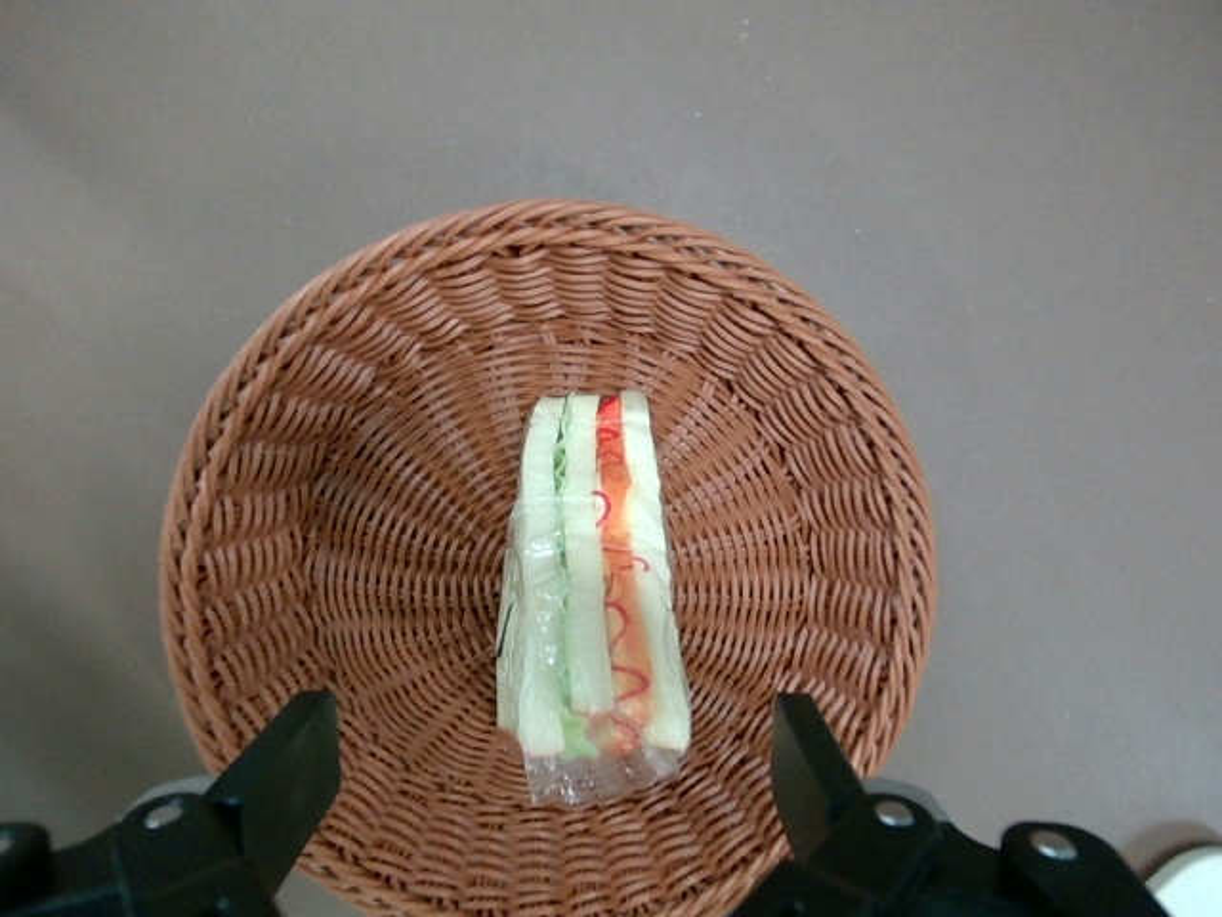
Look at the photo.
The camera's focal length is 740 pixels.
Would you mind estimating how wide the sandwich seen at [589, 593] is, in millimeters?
Approx. 59 millimeters
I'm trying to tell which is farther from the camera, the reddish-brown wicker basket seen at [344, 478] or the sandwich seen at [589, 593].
The reddish-brown wicker basket
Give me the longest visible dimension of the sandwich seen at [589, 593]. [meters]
Approx. 0.148 meters
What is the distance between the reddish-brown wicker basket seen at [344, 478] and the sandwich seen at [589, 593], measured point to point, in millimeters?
Approx. 136 millimeters
